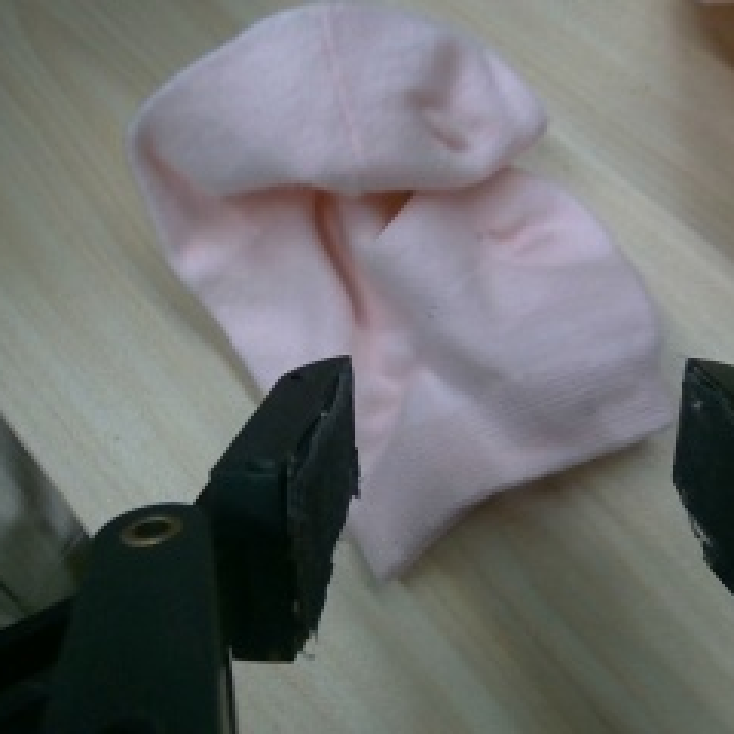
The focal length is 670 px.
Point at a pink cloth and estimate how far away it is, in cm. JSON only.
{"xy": [365, 243], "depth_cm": 14.0}
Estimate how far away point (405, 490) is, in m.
0.133
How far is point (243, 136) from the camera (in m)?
0.120
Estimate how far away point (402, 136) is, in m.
0.124
